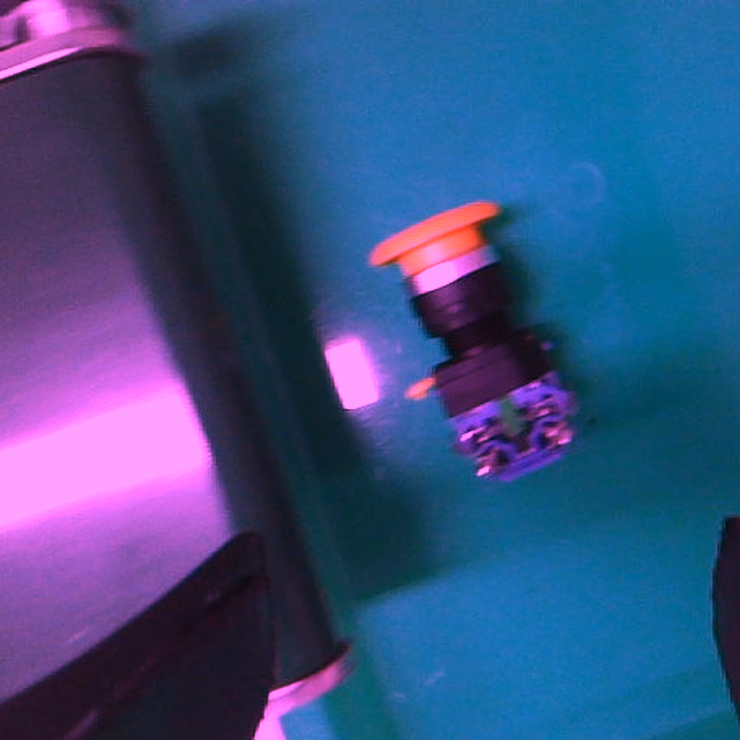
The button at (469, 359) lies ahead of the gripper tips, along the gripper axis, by 114 mm.
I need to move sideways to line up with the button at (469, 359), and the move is 9 mm left.
